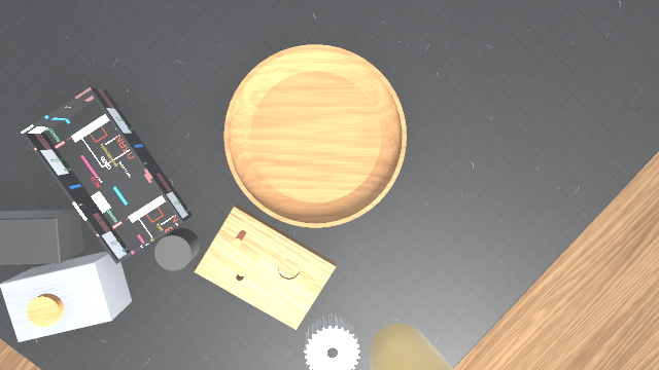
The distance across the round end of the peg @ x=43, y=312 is 24 mm.
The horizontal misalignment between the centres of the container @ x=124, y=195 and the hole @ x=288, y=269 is 160 mm.
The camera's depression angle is 83 deg.
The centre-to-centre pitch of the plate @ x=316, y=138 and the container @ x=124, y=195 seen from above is 165 mm.
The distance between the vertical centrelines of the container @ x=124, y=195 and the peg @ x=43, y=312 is 106 mm.
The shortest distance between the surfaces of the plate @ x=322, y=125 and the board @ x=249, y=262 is 11 mm.
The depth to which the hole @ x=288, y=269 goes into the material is 4 mm.
